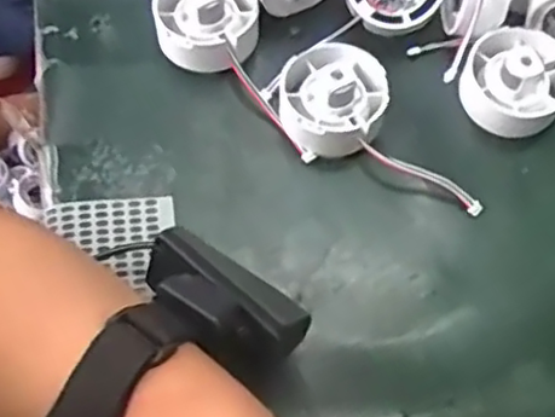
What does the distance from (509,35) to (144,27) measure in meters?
0.199

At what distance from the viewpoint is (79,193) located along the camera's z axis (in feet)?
1.253

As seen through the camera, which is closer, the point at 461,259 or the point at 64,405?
the point at 64,405

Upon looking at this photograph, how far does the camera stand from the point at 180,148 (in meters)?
0.402

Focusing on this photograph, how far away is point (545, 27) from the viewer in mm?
408

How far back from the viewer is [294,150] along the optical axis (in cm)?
39.7

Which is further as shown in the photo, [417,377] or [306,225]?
[306,225]

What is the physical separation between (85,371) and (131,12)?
0.749ft

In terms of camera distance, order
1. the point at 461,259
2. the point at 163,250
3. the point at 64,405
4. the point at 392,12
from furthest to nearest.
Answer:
the point at 392,12 → the point at 461,259 → the point at 163,250 → the point at 64,405

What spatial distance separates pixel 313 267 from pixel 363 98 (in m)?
0.090

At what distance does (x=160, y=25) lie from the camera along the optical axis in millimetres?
402

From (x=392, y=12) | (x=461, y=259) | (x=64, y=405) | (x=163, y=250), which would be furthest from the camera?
(x=392, y=12)

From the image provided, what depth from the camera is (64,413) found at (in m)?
0.273

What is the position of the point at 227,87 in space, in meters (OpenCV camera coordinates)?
(-0.027, -0.065, 0.412)

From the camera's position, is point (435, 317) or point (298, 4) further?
point (298, 4)

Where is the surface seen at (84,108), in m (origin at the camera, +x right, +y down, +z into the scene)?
(-0.101, -0.052, 0.400)

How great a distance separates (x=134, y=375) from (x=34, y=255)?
7.1cm

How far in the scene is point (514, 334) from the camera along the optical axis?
13.94 inches

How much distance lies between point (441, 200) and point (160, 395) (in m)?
0.182

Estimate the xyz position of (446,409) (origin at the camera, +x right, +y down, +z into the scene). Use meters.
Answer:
(0.074, 0.088, 0.338)

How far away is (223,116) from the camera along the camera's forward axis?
407 mm

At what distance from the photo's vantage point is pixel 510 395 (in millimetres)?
343
